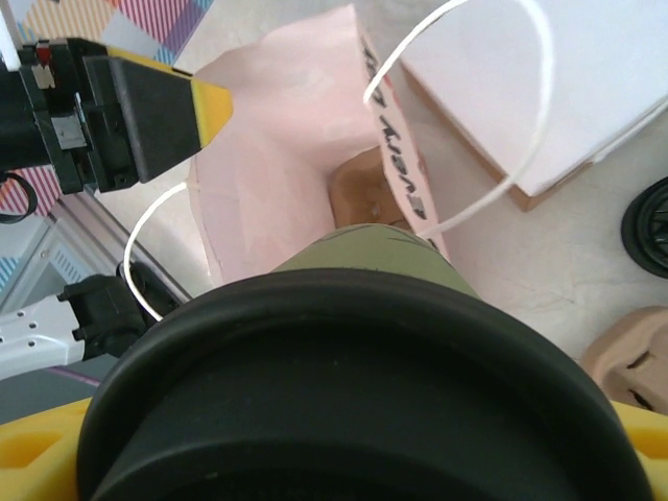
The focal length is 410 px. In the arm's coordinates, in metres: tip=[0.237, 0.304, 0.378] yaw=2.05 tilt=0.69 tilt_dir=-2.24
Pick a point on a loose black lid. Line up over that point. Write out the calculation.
Loose black lid: at (649, 223)
Going straight down, the gripper lands at: (335, 406)
Error right in the picture: about 0.176 m
Error up in the picture: about 0.094 m
Picture right, in the arm's axes = (cos(yaw), sin(yaw)) = (cos(2.05), sin(2.05)) = (-0.461, 0.887)
Picture up, in the arm's axes = (-sin(yaw), cos(yaw)) = (-0.887, -0.461)
Move = error right * picture right + error up * picture up = 0.176 * (-0.461, 0.887) + 0.094 * (-0.887, -0.461) = (-0.165, 0.113) m
Goal = tip + move = (0.237, 0.304) + (-0.165, 0.113) = (0.072, 0.417) m
Length of the move = sqrt((-0.165)^2 + 0.113^2) = 0.200 m
Already lined up (within 0.02 m)? 0.200 >= 0.02, so no
